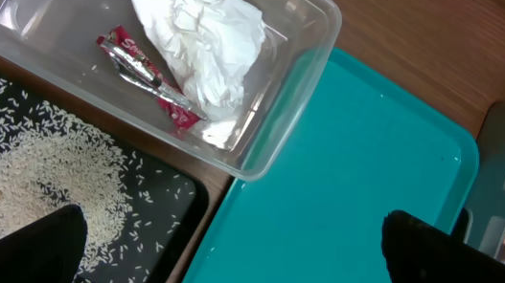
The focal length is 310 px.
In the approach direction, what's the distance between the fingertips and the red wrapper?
Only counting the approach direction, the red wrapper is forward of the fingertip plane by 234 mm.
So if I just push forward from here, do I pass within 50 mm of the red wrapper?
no
